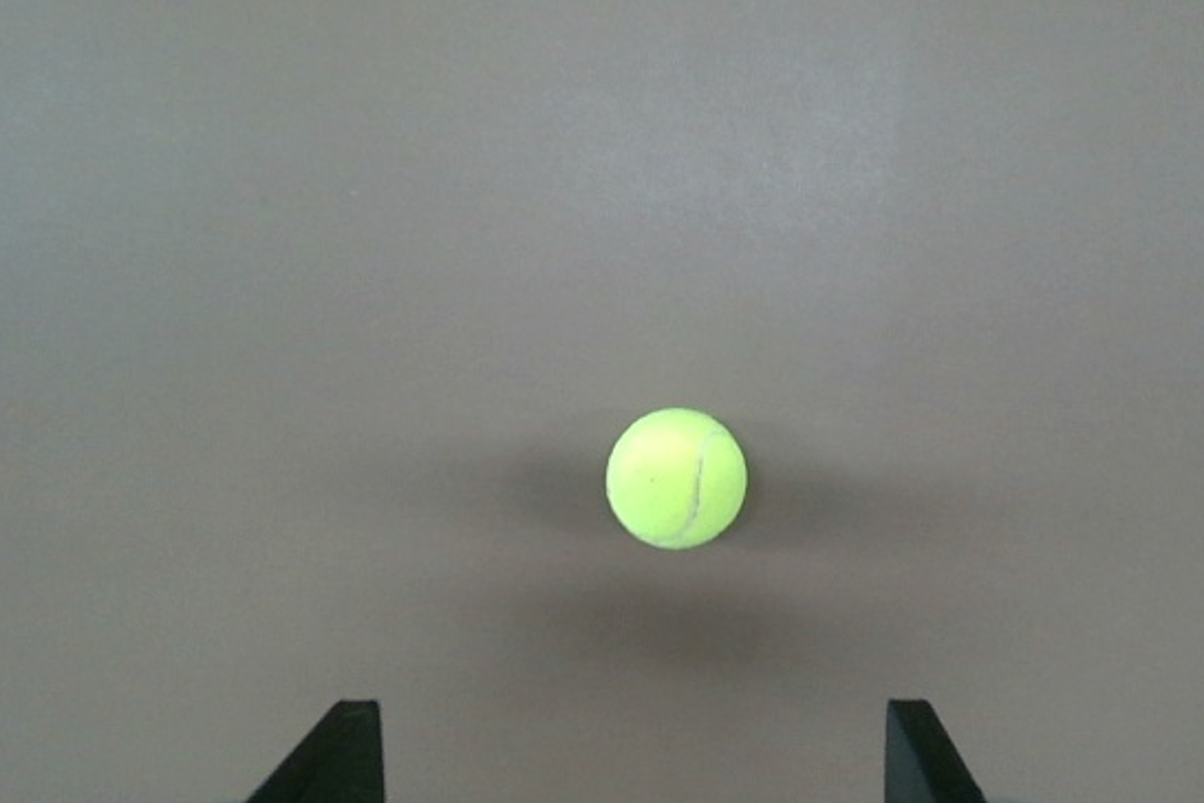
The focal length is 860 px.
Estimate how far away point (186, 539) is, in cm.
45.3
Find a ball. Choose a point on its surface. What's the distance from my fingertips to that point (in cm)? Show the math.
Where the fingertips would meet: at (636, 714), depth ≈ 16.4 cm
Ball: at (678, 477), depth ≈ 38.2 cm
Forward = object depth - fingertip depth = 38.2 - 16.4 = 21.8 cm
Right of the fingertips ≈ 0.5 cm
Down from the fingertips ≈ -2.4 cm
Distance = √(forward² + right² + down²) = √(21.8² + 0.5² + (-2.4)²) = 21.9 cm
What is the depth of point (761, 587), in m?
0.44
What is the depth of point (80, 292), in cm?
44.2
